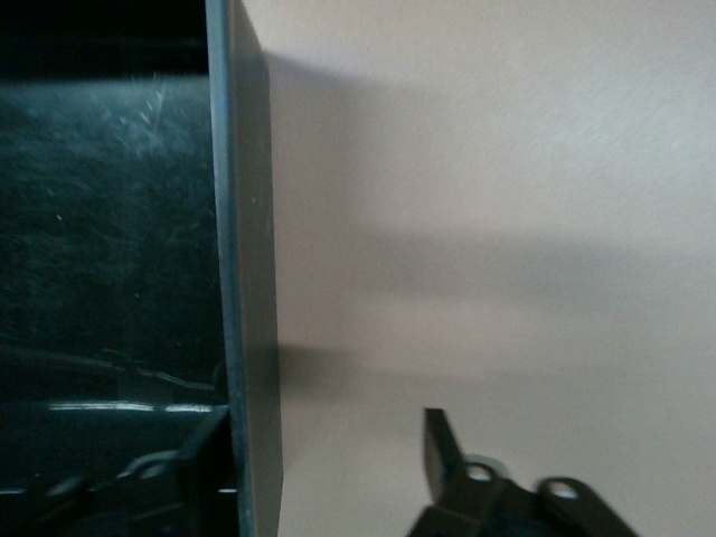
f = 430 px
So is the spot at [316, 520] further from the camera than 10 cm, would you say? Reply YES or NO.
YES

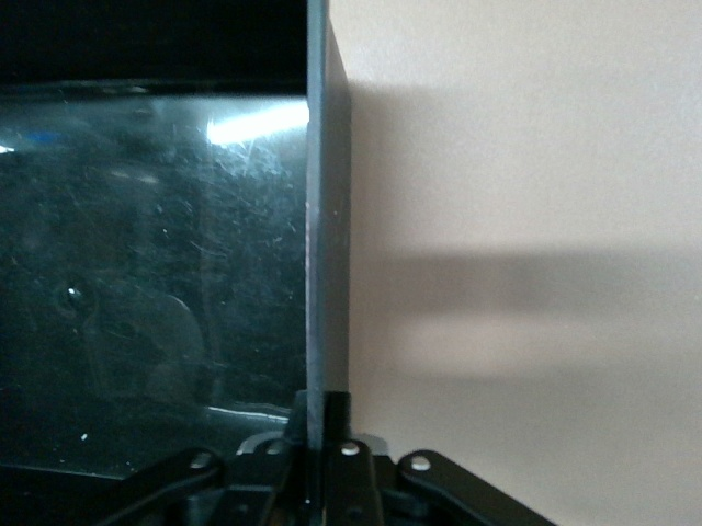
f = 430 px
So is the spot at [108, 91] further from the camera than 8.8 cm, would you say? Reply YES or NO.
YES

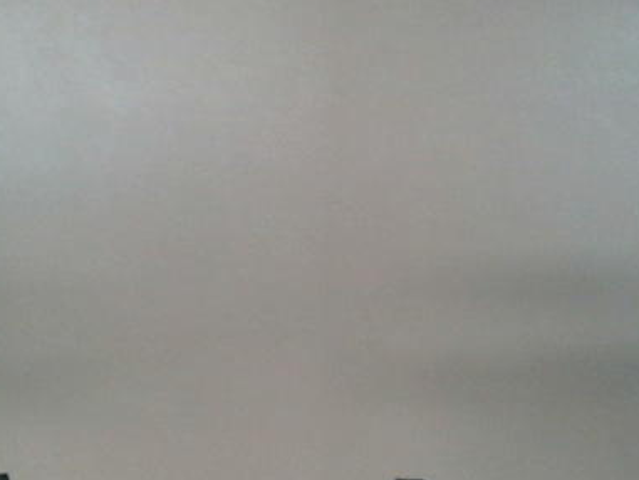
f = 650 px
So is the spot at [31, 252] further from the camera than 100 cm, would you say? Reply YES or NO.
NO

